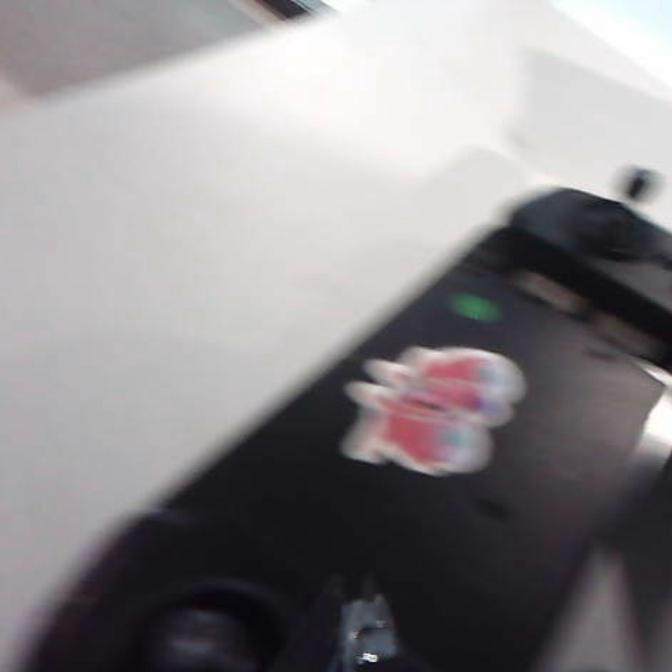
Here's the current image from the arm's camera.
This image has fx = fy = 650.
- How far in front of the tool tip does the cartoon sticker sit along the gripper's pointing direction, ignoring sideways offset?
- 2.7 inches.
- Relative to the gripper, how far over to the left or right is the cartoon sticker?
- 0.5 inches right.
